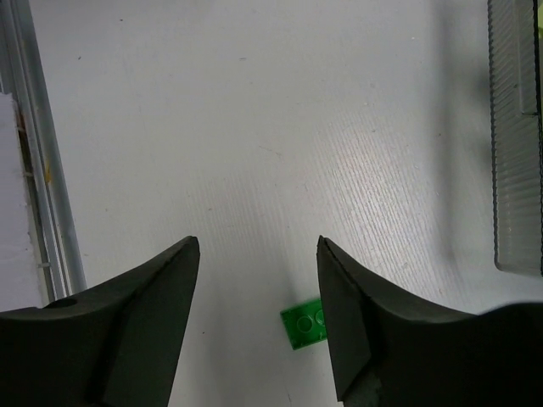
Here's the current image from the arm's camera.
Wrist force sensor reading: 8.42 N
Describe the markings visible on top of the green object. Round, circular studs
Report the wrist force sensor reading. 8.42 N
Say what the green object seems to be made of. It seems to be made of plastic.
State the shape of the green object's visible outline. Roughly rectangular
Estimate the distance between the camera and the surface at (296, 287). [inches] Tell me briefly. Roughly 11.0 inches.
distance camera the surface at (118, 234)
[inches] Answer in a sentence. It's roughly 12.2 inches from the lens.
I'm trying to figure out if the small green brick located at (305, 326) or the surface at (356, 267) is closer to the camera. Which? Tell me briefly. Going with the surface at (356, 267).
